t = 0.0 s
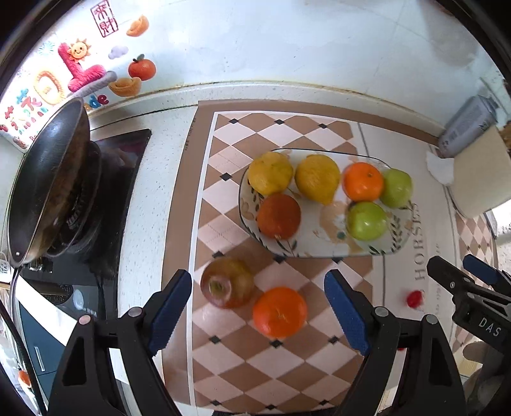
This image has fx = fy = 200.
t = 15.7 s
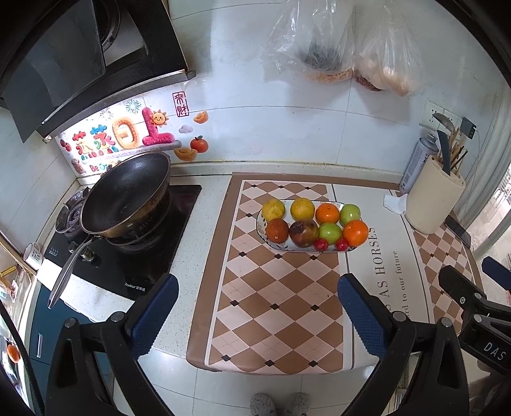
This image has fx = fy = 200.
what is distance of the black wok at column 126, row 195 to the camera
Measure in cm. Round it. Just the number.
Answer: 52
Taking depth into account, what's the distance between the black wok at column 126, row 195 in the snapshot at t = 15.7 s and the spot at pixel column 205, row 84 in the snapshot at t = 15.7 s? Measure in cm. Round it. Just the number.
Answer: 41
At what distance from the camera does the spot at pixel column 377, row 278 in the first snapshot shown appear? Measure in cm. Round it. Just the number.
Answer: 24
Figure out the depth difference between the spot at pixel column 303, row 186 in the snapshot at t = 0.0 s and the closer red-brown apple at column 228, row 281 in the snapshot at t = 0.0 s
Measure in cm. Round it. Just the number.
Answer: 4
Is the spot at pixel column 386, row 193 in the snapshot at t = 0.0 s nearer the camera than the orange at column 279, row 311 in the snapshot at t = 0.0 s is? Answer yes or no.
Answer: No
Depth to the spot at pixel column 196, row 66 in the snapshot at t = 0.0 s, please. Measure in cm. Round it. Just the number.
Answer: 26
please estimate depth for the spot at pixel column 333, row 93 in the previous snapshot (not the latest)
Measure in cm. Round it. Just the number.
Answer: 30
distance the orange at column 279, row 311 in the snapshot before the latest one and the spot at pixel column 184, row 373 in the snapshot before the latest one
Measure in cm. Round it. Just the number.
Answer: 18
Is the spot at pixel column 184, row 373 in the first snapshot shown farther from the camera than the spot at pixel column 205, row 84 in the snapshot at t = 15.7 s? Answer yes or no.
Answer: No
